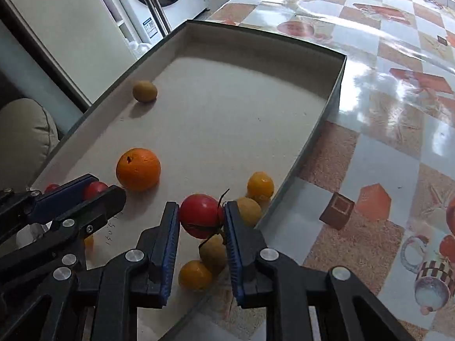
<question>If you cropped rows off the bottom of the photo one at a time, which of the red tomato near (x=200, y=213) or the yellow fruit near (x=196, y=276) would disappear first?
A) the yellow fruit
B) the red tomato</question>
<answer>A</answer>
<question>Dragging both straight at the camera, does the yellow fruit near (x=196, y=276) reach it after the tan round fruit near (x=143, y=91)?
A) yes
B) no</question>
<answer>B</answer>
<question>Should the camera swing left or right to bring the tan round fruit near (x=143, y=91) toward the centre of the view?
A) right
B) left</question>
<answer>B</answer>
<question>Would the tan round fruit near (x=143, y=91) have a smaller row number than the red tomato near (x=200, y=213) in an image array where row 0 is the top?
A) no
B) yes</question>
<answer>B</answer>
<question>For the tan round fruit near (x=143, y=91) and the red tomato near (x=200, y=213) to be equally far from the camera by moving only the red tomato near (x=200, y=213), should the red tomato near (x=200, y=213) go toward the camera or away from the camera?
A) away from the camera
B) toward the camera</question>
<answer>A</answer>
